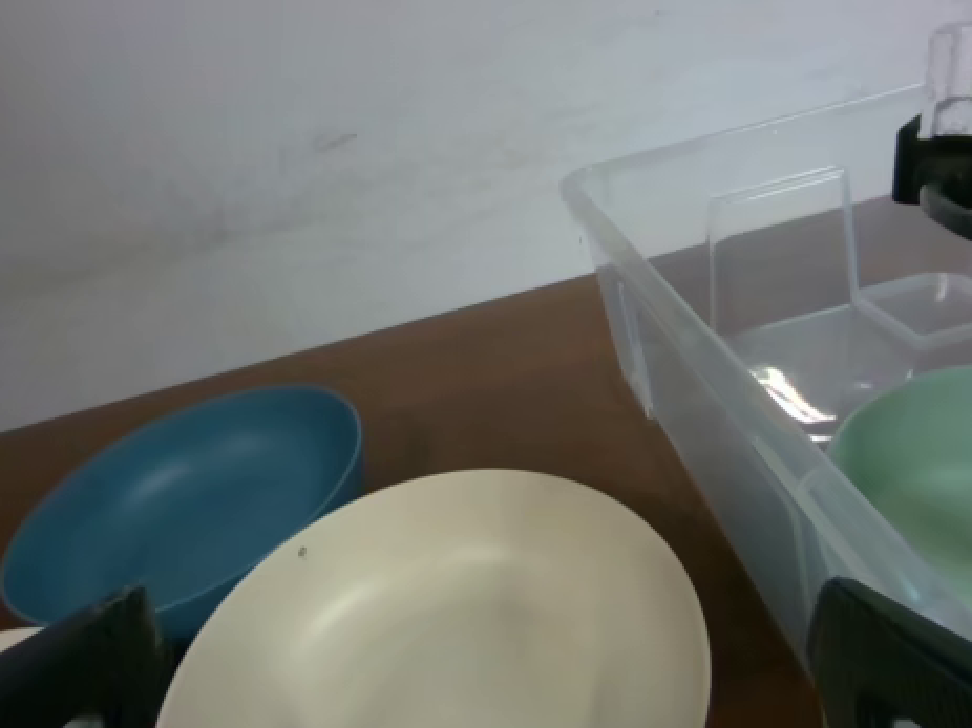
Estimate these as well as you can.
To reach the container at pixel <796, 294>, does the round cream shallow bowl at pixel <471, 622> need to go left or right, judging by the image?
Right.
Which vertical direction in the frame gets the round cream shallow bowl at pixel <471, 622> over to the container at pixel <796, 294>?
Up.
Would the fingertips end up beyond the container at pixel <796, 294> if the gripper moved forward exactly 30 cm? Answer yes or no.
No.
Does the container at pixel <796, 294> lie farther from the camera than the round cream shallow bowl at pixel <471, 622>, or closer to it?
Farther.
